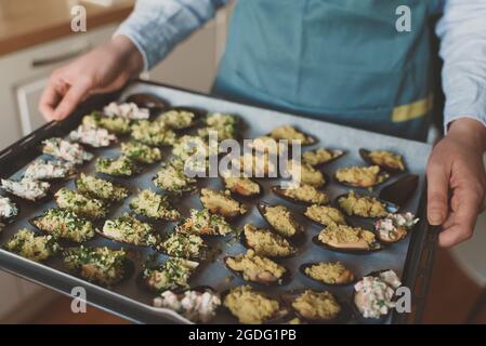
The shirt cuff seen at (135, 42) from the mussel shell seen at (336, 320), distance? Don't use digits.
Answer:
Twenty-two inches.
Depth of the dark mussel shell seen at (347, 249) from the viewer? Don't use digits.
Answer:
Thirty-nine inches.
closer to camera: the mussel shell seen at (336, 320) or the surface at (347, 17)?
Answer:
The mussel shell seen at (336, 320).
